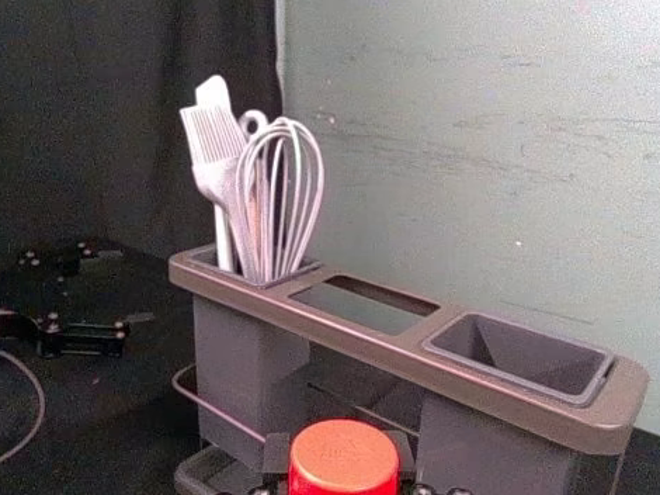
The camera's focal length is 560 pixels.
The spot at 93,440 or the spot at 320,398, which one's closer?
spot at 93,440
How far does the camera sit from the spot at 657,460? [centimeters] Leave out the unit.
41.8
Give me the depth of the spot at 153,277. [centimeters] Leave out the unit.
68.5
Estimate the distance that separates the spot at 657,460 and the spot at 222,87. [centimeters] Leave out the unit.
40.5
